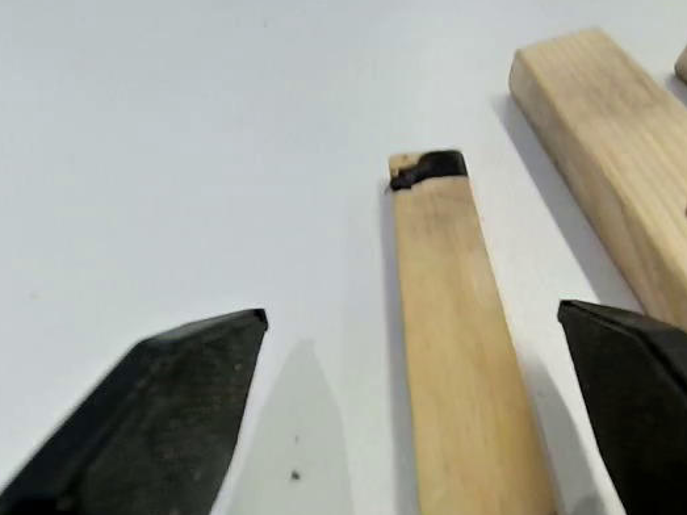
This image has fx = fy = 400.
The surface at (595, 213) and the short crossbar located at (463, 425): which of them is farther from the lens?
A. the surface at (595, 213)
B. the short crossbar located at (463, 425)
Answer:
A. the surface at (595, 213)
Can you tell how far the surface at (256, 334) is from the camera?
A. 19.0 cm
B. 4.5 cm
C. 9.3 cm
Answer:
C. 9.3 cm
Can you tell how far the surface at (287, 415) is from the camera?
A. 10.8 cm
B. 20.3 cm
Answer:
A. 10.8 cm
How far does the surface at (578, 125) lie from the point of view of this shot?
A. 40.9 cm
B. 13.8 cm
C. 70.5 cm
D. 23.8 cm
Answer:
B. 13.8 cm
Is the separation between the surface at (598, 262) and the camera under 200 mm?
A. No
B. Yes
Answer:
B. Yes
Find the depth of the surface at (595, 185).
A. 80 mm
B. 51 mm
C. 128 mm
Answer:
C. 128 mm
